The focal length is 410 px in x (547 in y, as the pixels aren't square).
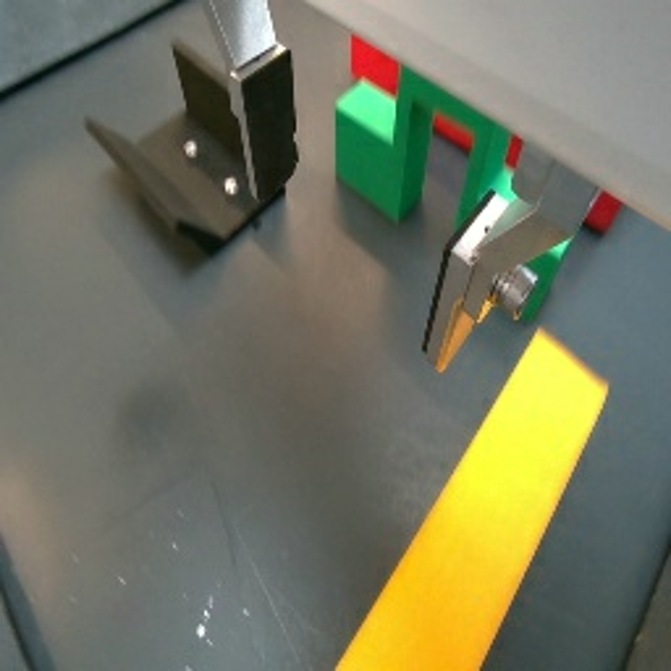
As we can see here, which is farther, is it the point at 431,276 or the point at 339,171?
the point at 339,171

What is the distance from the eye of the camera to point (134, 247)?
0.29 m

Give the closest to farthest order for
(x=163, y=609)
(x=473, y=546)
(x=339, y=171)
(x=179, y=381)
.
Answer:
(x=473, y=546) → (x=163, y=609) → (x=179, y=381) → (x=339, y=171)

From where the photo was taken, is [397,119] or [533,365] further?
[397,119]

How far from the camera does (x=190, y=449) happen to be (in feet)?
0.72

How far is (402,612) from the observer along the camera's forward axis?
150 mm

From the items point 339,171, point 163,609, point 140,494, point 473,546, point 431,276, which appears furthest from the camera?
point 339,171

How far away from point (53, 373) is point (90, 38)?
301mm

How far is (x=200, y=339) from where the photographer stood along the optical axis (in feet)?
0.82

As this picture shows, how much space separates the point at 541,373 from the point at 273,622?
0.15 metres

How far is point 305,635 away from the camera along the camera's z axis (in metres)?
0.18

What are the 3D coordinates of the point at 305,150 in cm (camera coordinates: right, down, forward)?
(-1.8, -11.2, 32.9)

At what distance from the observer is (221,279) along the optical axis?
10.71 inches

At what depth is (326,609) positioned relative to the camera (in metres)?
0.18

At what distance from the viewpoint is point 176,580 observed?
0.19 metres

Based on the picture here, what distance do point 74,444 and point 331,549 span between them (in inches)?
5.79

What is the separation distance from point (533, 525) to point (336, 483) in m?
0.09

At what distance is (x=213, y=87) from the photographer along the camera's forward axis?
298mm

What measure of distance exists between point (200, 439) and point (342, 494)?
80 mm

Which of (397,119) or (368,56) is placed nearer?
(397,119)

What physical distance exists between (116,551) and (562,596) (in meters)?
0.21

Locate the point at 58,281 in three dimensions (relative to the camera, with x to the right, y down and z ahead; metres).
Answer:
(-0.183, -0.027, 0.275)

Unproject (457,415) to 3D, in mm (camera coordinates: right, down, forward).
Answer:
(71, 33, 224)
